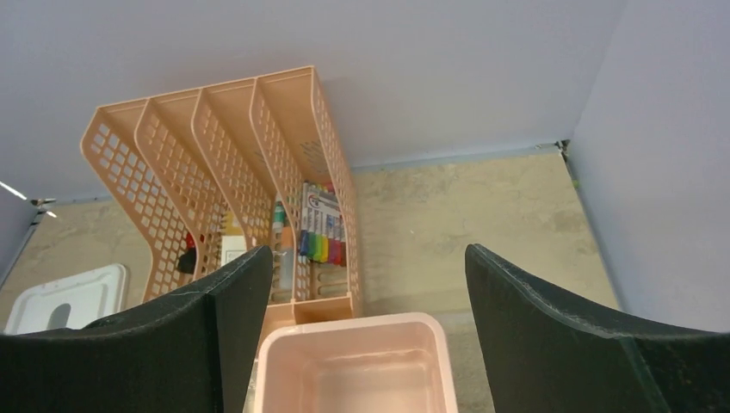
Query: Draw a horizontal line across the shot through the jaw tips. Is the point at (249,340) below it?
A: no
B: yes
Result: B: yes
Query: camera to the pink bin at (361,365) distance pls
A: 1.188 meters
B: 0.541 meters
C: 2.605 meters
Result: B: 0.541 meters
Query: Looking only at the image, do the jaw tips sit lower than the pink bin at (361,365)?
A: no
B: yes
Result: A: no
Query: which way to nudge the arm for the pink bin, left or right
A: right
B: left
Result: B: left
